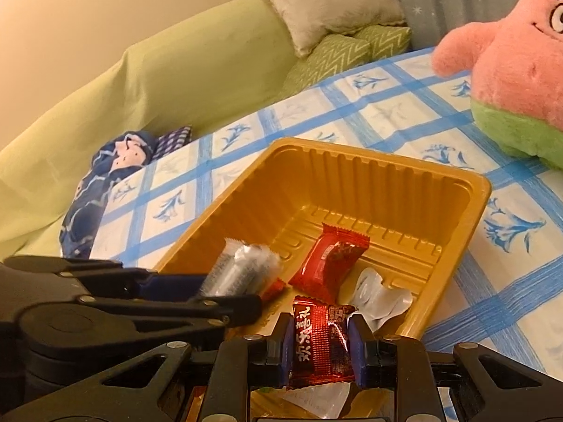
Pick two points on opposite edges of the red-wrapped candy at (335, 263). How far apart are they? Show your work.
Actual size ≈ 3.5 cm
Endpoints: (311, 249), (349, 272)
Apparent size = √((349 − 311)² + (272 − 249)²) = 44 px
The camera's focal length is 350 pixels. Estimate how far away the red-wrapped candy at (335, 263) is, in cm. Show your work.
Distance = focal length × actual size / apparent size = 350 × 3.5 / 44 = 27.8 cm
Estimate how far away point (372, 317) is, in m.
0.23
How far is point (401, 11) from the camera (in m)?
1.01
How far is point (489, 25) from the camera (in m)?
0.25
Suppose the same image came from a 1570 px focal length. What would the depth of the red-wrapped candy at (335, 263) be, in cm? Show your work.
Distance = focal length × actual size / apparent size = 1570 × 3.5 / 44 = 124.9 cm
